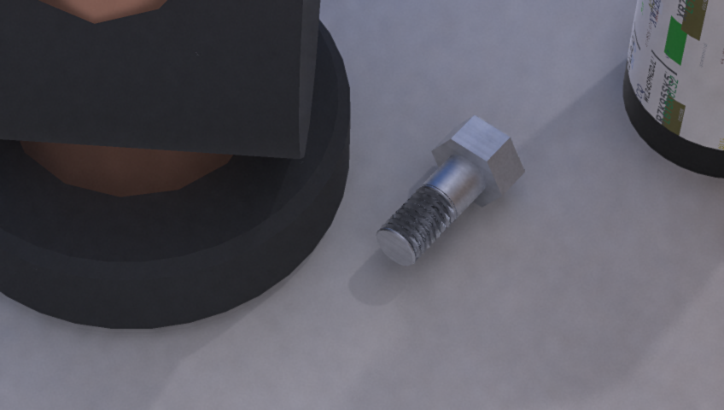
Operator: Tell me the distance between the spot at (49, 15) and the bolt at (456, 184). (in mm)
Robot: 158 millimeters
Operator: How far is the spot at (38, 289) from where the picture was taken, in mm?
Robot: 710 millimeters
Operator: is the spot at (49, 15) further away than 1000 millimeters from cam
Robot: No
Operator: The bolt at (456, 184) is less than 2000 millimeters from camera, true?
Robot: Yes
